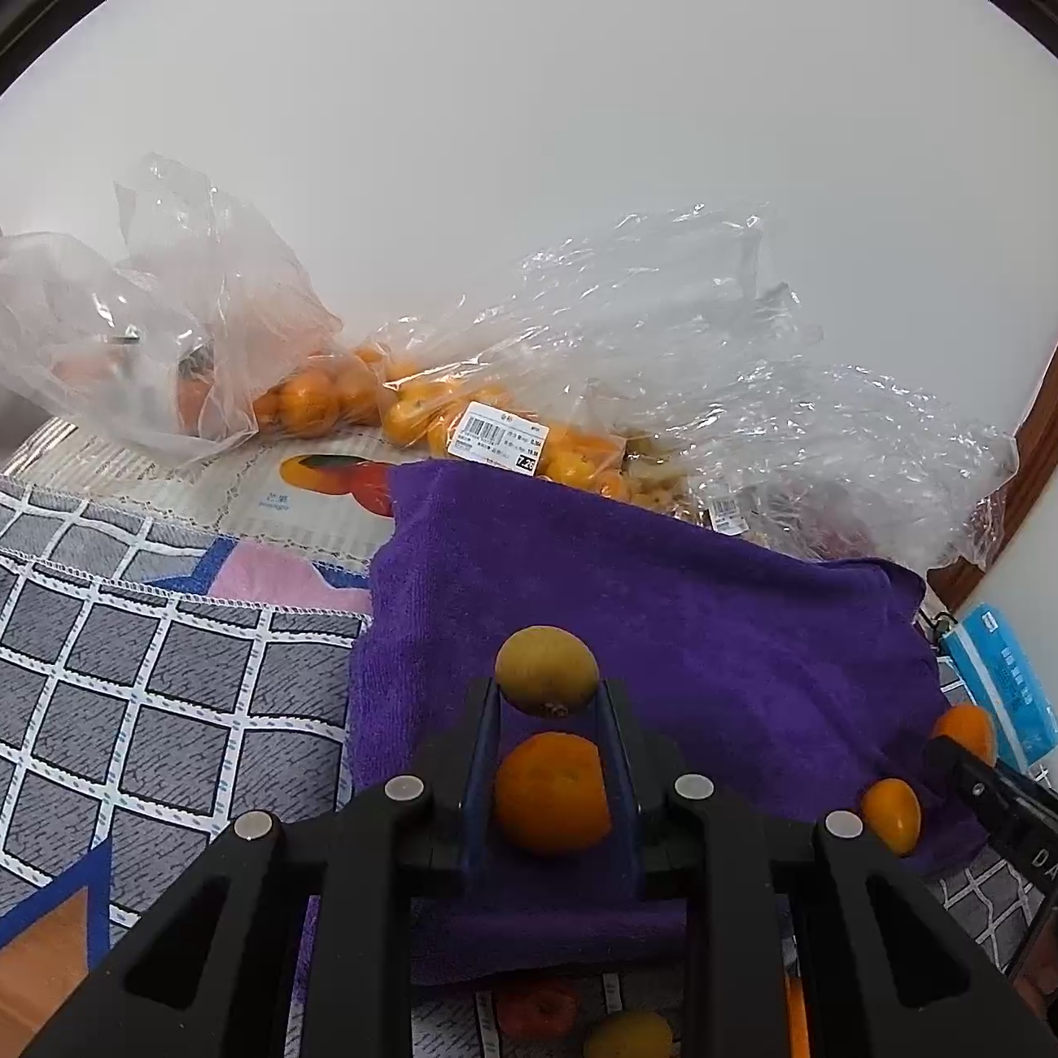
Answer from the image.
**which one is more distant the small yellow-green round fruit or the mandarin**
The mandarin.

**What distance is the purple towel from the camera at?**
266 mm.

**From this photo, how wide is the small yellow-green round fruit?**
25 mm.

